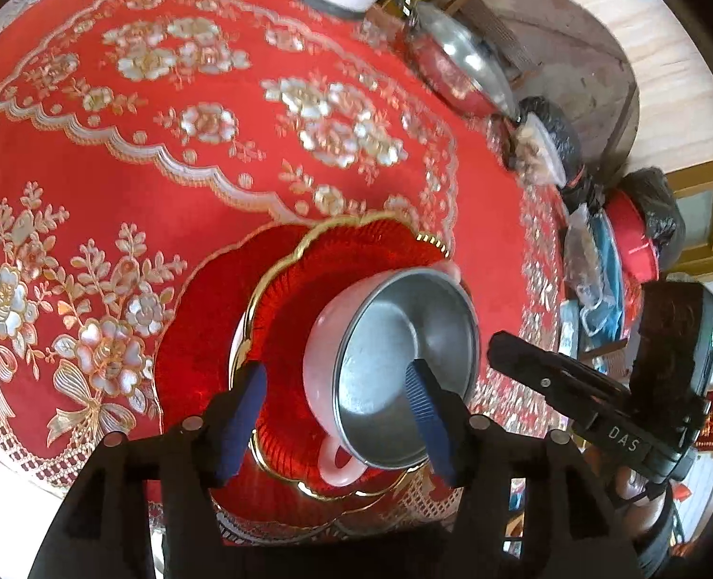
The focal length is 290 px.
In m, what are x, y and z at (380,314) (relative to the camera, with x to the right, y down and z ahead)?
(0.014, 0.014, 0.169)

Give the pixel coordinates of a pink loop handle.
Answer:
(338, 459)

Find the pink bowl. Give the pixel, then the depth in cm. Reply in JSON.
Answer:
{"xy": [324, 352], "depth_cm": 11.8}

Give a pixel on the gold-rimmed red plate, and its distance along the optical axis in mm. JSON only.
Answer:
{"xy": [330, 259], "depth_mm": 147}

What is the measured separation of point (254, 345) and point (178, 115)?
20.0 cm

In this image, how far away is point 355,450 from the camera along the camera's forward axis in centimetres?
11.7

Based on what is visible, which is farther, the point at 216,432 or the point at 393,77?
the point at 393,77

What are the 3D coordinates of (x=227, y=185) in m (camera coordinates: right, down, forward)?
(-0.097, -0.080, 0.195)

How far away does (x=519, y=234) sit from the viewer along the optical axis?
47.0 cm

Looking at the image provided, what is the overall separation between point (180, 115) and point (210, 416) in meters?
0.229

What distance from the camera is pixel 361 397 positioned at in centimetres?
16.1

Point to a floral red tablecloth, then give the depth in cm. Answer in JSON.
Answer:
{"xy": [170, 168], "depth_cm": 17.0}

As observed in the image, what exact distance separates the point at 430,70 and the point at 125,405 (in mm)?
534

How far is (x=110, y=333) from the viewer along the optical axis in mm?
137

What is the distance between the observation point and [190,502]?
1.73 inches

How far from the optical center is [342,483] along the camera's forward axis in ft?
0.409

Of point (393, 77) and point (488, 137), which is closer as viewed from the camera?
point (393, 77)

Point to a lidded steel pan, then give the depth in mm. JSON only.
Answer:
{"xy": [458, 74], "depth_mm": 317}

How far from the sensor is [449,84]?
348 mm

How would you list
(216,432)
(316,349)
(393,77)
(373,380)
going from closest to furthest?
(216,432)
(316,349)
(373,380)
(393,77)

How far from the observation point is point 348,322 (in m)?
0.114

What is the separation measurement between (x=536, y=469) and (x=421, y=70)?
1.706ft
